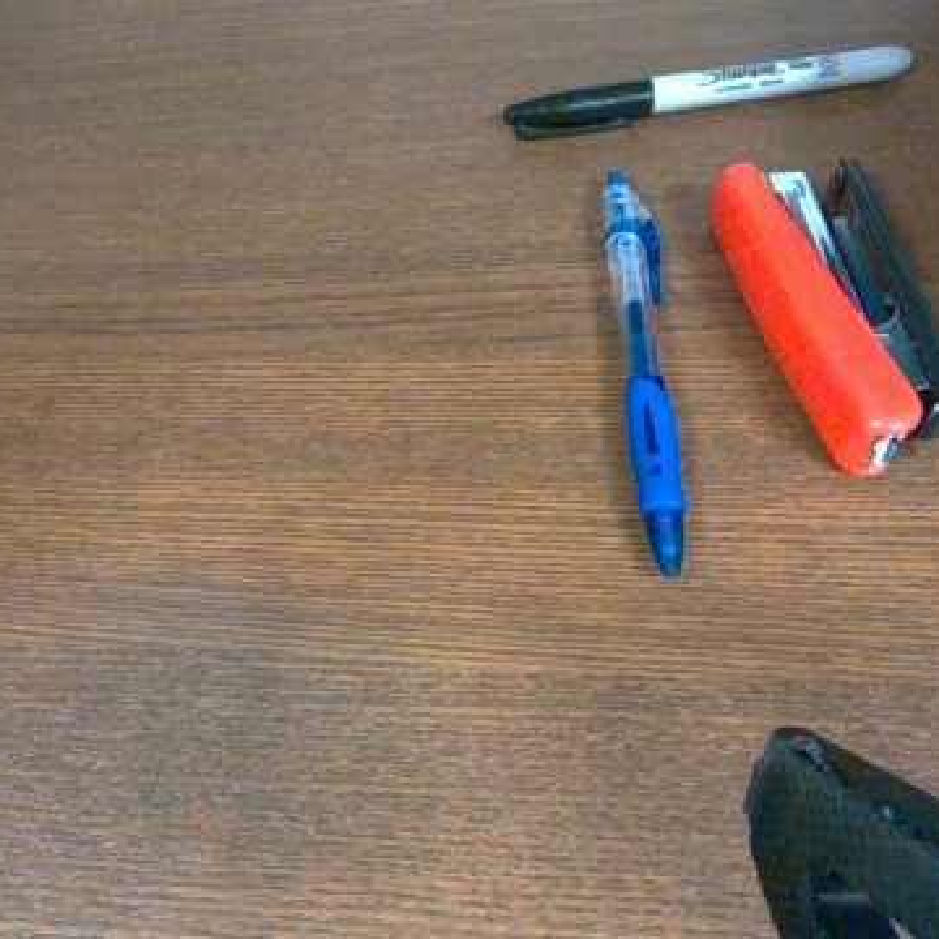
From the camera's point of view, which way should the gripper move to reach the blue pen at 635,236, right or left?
right

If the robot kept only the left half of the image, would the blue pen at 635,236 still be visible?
no

